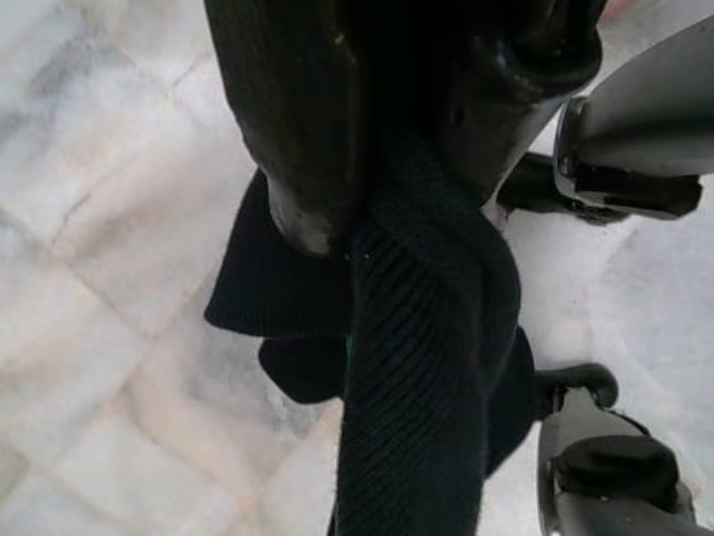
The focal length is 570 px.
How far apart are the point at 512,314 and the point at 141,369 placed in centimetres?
80.9

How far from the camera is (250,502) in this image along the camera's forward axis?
80.3 centimetres

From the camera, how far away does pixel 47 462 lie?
0.823 m

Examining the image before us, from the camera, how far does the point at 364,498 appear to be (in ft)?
0.223

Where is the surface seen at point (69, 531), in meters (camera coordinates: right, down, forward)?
(-0.441, 0.403, 0.830)

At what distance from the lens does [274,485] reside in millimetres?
798

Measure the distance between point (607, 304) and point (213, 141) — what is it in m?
0.561

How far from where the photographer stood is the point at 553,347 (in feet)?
2.420

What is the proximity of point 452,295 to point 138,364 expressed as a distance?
813 millimetres

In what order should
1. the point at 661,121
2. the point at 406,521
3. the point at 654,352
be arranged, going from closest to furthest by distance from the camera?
the point at 406,521, the point at 661,121, the point at 654,352

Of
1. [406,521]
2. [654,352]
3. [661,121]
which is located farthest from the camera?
[654,352]

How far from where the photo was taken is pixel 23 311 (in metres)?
0.807

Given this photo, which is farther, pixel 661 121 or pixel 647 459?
pixel 647 459

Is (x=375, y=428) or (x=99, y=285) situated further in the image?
(x=99, y=285)

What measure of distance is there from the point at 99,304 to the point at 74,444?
217 millimetres

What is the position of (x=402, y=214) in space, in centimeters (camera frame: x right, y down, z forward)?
(0.5, -0.6, 6.7)

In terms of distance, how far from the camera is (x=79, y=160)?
784 mm

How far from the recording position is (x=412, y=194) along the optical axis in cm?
6.7

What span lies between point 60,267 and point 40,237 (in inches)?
2.01

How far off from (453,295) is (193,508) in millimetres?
862

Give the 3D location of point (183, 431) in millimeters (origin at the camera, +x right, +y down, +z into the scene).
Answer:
(-252, 236, 801)

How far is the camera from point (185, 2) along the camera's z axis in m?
0.758
